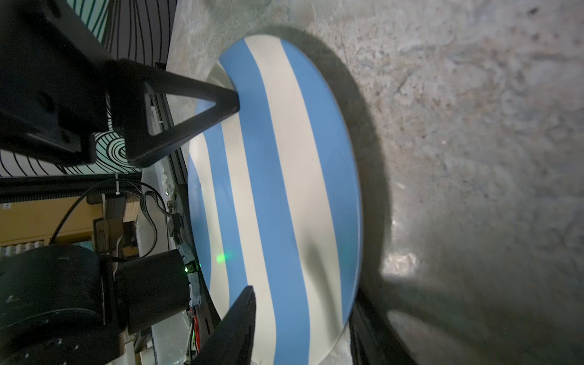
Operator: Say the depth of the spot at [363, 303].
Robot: Approximately 3.2 in.
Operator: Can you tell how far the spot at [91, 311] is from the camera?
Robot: Approximately 6.5 in.
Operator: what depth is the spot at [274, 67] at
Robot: Approximately 4.4 in.
